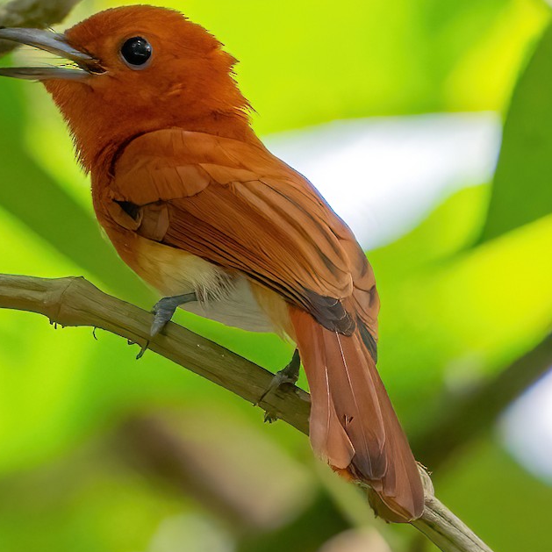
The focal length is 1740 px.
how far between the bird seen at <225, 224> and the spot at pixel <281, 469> About 10.8 cm
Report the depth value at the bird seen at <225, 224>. About 40.8 cm
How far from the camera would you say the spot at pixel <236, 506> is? About 49.2 cm
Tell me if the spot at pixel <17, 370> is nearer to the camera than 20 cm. Nope
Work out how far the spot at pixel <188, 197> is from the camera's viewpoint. About 41.8 cm
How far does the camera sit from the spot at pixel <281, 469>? About 49.2 cm
